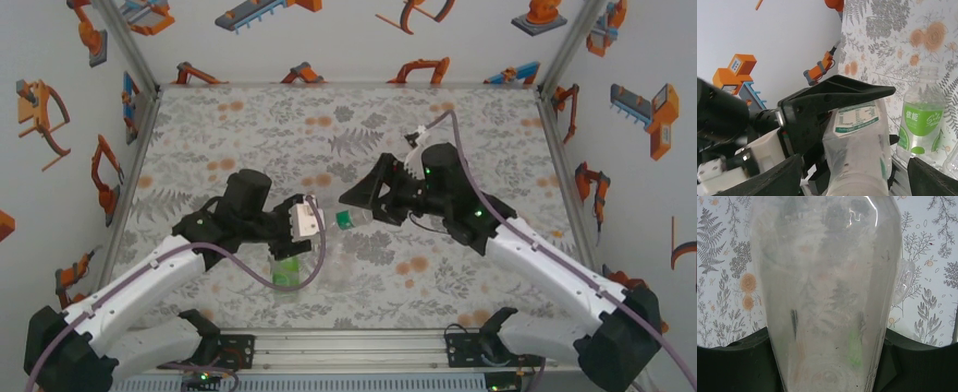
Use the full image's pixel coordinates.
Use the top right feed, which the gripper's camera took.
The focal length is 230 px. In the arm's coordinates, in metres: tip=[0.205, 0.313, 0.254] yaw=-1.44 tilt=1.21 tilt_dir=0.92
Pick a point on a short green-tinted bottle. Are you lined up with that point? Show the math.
Short green-tinted bottle: at (920, 124)
Spot straight below the gripper: (859, 159)
Error right in the picture ≈ -0.132 m, after correcting for the viewing angle (in raw pixels, the point is right of the landing spot)
Error up in the picture ≈ -0.001 m
Picture right, in the arm's axes = (cos(yaw), sin(yaw)) = (cos(-1.44), sin(-1.44)) = (0.130, -0.991)
Picture up, in the arm's axes = (-sin(yaw), cos(yaw)) = (0.991, 0.130)
Move = error right × picture right + error up × picture up = -0.132 × (0.130, -0.991) + (-0.001) × (0.991, 0.130) = (-0.018, 0.131) m
Goal = tip + move = (0.205, 0.313) + (-0.018, 0.131) = (0.187, 0.444) m
Length of the move = √((-0.018)² + 0.131²) = 0.132 m
Lined up (within 0.02 m)? 0.132 ≥ 0.02, so no
